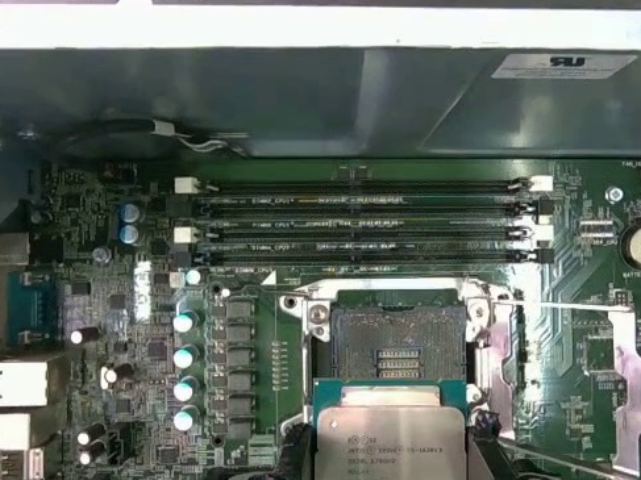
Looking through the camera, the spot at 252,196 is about 23.2 centimeters away.
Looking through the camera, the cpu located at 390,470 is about 14.8 centimeters away.
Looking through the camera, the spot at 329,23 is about 8.2 centimeters away.
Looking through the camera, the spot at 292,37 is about 8.2 centimeters away.
